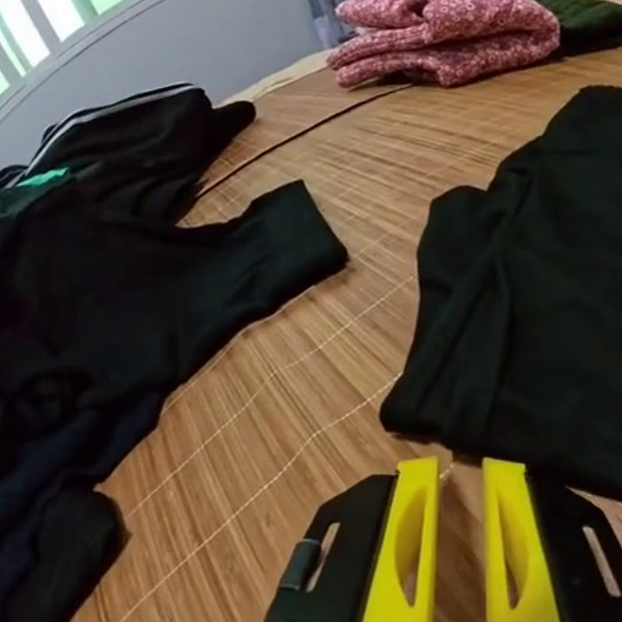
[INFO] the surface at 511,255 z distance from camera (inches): 9.5
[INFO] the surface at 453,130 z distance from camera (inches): 19.1
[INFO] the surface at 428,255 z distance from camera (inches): 10.6
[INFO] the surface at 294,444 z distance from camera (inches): 9.5
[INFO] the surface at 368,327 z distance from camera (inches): 11.2
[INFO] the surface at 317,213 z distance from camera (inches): 16.6
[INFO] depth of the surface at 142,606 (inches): 8.4
